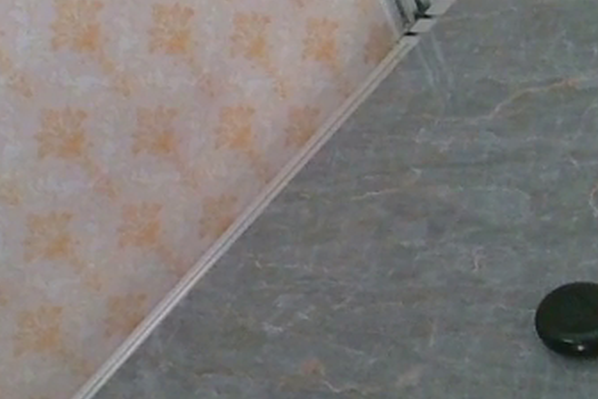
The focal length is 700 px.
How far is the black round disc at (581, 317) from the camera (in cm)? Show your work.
Real size ≈ 4.7 cm
Opposite edges: (581, 282), (581, 358)
Apparent size = 358 − 282 = 76 px
Distance from the camera = focal length × real size ÷ apparent size = 700 × 4.7 ÷ 76 = 43.3 cm
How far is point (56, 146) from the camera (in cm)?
62.4
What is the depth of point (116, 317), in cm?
71.2
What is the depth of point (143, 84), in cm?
65.5
